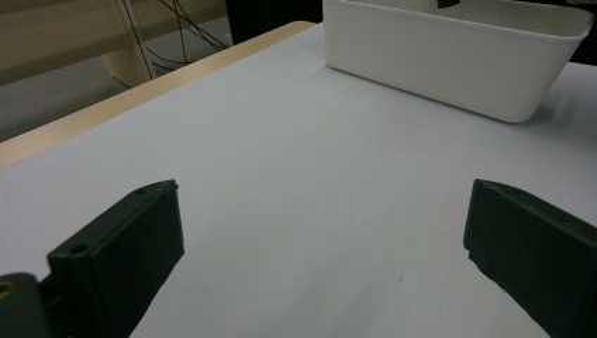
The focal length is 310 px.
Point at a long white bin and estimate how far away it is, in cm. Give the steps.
Position in the image: (478, 54)
Edges: (325, 43), (562, 66)
Apparent size = √((562 − 325)² + (66 − 43)²) = 238 px
Real size ≈ 25.4 cm
Depth = focal length × real size ÷ apparent size = 310 × 25.4 ÷ 238 = 33.1 cm
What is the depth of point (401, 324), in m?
0.181
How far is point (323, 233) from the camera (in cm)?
23.2
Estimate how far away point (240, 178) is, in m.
0.278
